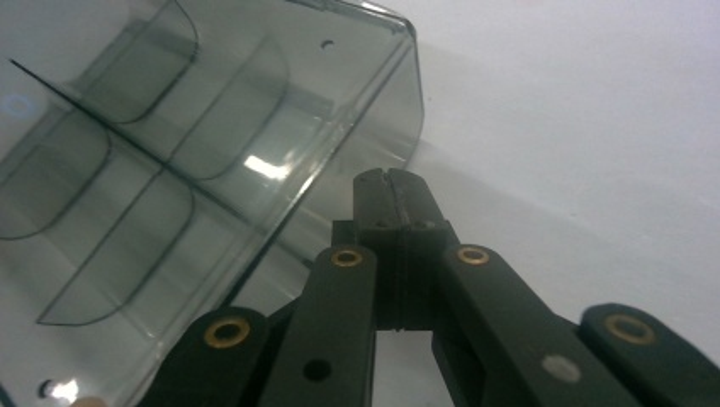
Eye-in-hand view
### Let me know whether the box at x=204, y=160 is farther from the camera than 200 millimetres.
No.

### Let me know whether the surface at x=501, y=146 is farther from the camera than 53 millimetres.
Yes.

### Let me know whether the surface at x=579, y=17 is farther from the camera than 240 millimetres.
No.

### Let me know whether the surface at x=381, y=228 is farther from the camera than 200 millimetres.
No.

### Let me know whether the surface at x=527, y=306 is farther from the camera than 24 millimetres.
Yes.

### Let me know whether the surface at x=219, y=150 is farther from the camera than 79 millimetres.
Yes.

